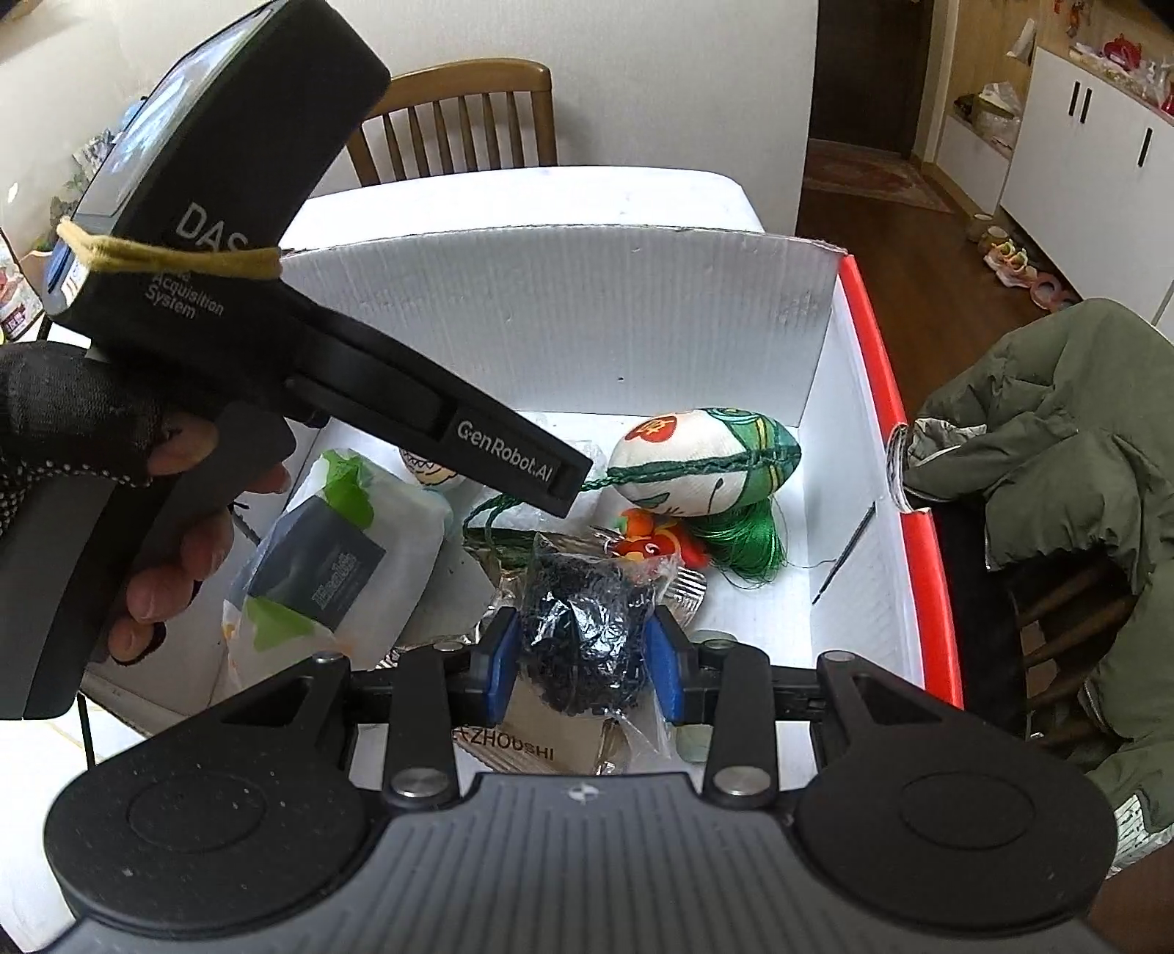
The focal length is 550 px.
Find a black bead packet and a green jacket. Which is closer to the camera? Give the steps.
Black bead packet: pixel (585, 607), depth ≈ 13.8 cm
Green jacket: pixel (1009, 435), depth ≈ 44.0 cm
Depths: 13.8 < 44.0
Closer: black bead packet
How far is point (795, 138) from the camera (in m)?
0.973
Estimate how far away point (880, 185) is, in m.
1.944
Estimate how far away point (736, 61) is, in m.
0.841
